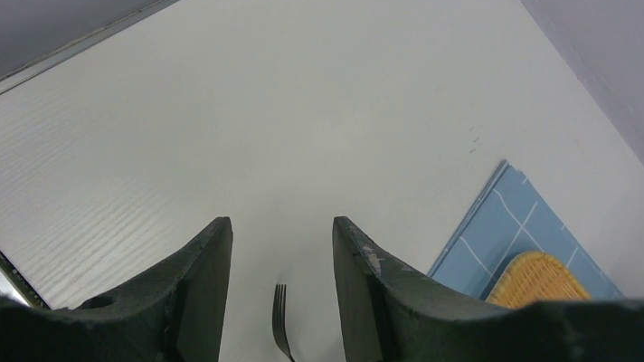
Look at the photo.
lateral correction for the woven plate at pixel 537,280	right
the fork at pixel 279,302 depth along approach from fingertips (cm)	6.1
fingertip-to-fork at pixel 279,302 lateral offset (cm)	left 0.5
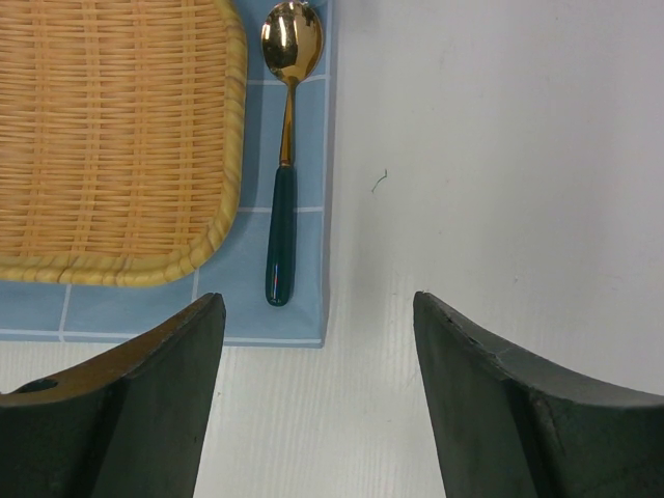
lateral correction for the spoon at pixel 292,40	left
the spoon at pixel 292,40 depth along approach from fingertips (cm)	18.1
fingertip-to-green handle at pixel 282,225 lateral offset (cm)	left 2.2
